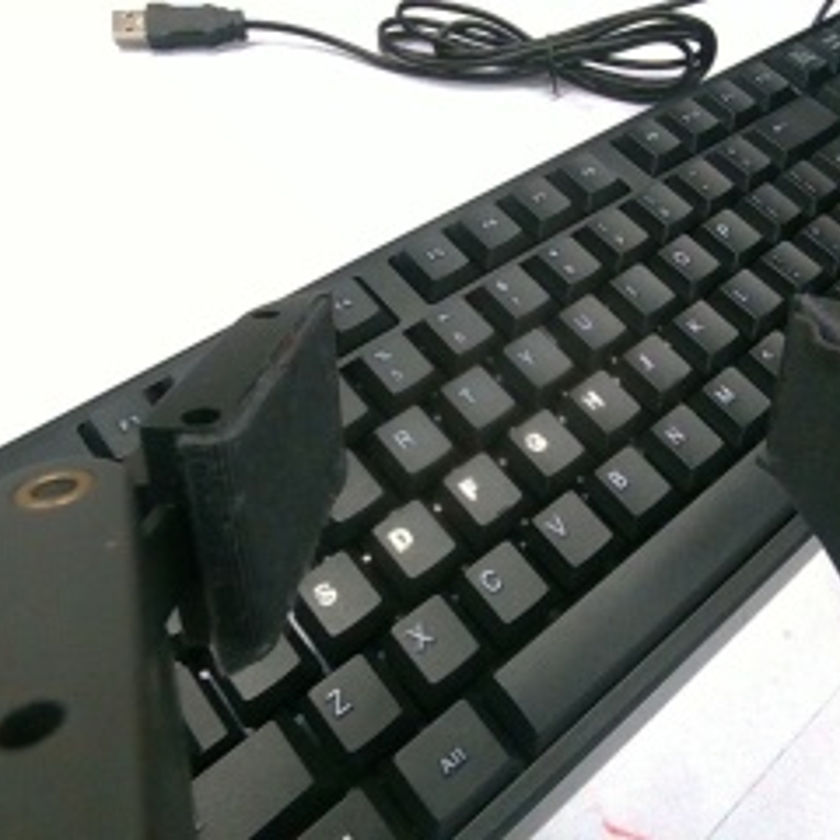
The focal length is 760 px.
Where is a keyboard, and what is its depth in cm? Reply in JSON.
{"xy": [561, 523], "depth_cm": 16.5}
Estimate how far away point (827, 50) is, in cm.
27.3
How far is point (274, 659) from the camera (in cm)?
14.4
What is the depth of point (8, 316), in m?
0.20
